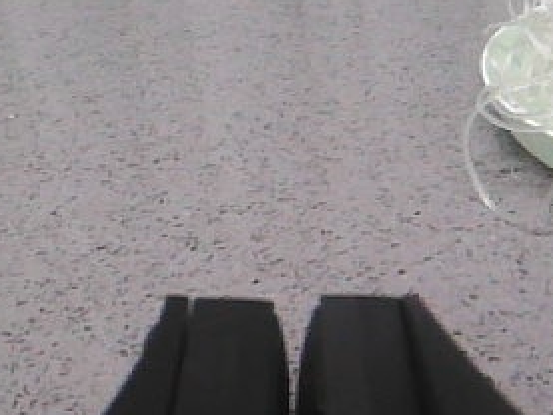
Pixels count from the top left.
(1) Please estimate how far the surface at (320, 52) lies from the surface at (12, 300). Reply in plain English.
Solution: 7.9 in or so.
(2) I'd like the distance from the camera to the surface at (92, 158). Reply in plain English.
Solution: Estimated at 14.2 in.
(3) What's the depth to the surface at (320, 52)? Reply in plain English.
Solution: Approximately 17.0 in.
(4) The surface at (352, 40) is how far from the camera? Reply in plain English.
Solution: It's about 17.3 in away.
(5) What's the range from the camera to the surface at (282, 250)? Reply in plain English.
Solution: Looks like 11.4 in.
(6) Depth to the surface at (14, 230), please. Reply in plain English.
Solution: About 12.5 in.
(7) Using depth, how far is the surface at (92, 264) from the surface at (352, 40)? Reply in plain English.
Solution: Just about 7.6 in.
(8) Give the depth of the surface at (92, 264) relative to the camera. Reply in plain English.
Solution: Roughly 11.6 in.
